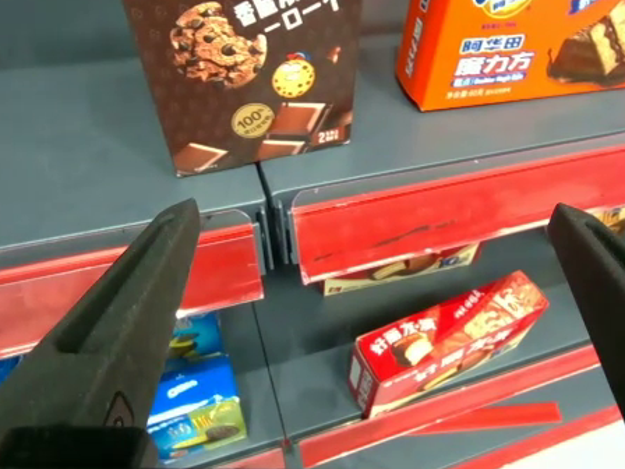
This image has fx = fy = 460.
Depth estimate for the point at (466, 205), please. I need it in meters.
Approximately 0.233 m.
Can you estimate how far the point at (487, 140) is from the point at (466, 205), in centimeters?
Approximately 3.9 cm.
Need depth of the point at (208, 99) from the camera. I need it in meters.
Approximately 0.195 m.
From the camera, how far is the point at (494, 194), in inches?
Approximately 9.2 in.
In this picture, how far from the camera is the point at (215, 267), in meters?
Approximately 0.213 m.
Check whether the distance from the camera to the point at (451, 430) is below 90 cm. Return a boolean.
True
